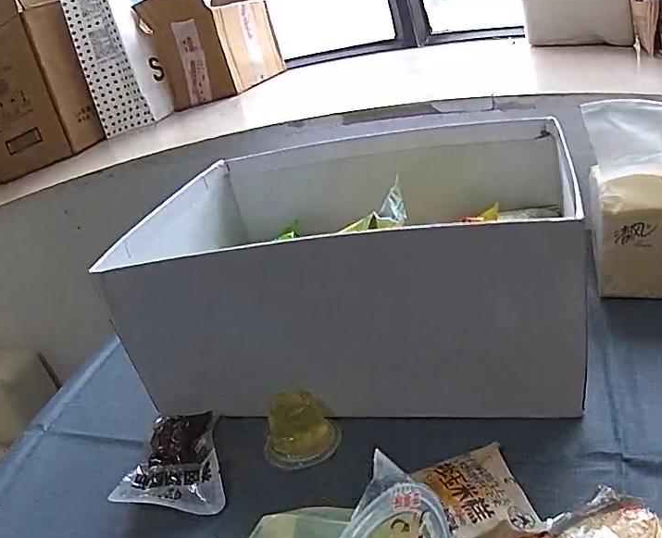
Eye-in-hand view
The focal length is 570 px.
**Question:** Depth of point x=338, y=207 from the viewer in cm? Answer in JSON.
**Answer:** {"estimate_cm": 49.2}

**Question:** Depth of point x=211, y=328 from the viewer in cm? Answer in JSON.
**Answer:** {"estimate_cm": 32.9}

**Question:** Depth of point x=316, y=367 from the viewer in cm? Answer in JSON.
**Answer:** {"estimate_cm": 32.2}

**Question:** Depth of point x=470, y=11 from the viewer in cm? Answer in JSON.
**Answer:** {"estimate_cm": 96.6}

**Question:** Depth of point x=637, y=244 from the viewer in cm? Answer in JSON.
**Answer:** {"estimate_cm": 35.5}

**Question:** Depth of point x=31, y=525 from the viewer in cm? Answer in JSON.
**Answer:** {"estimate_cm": 31.6}

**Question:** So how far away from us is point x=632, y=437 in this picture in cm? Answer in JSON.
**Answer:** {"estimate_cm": 26.6}

